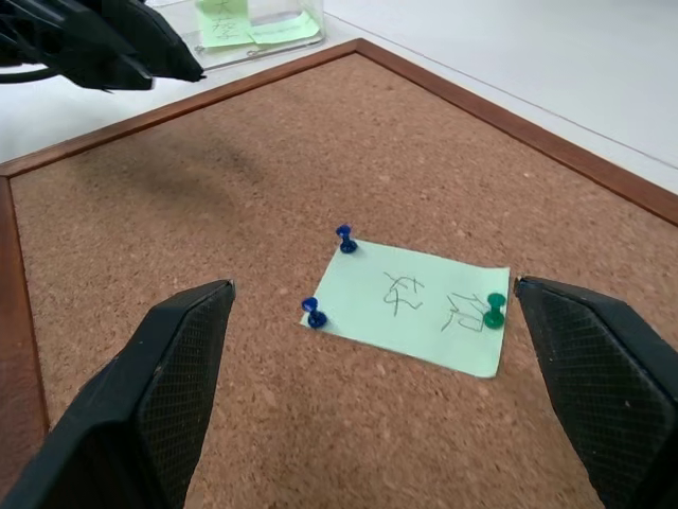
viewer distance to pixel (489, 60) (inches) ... 12.8
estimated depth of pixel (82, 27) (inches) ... 6.4
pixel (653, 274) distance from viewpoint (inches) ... 6.7
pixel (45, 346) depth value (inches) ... 6.6
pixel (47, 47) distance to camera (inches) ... 6.7
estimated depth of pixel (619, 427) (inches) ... 2.6
